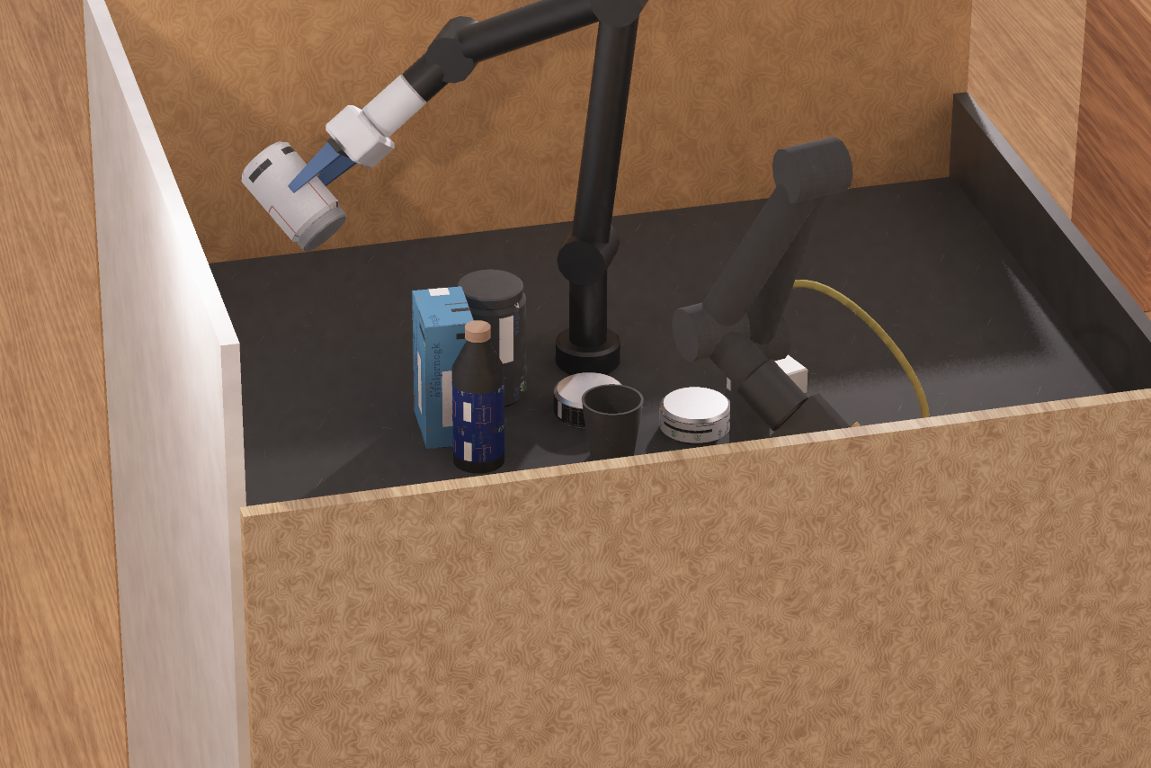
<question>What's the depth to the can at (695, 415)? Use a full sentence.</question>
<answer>The range from the camera to the can at (695, 415) is 15.8 ft.</answer>
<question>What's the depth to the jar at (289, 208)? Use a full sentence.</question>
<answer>The range from the camera to the jar at (289, 208) is 16.3 ft.</answer>
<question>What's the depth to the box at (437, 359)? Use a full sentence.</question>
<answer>The range from the camera to the box at (437, 359) is 15.7 ft.</answer>
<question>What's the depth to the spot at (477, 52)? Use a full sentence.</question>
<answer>The range from the camera to the spot at (477, 52) is 16.2 ft.</answer>
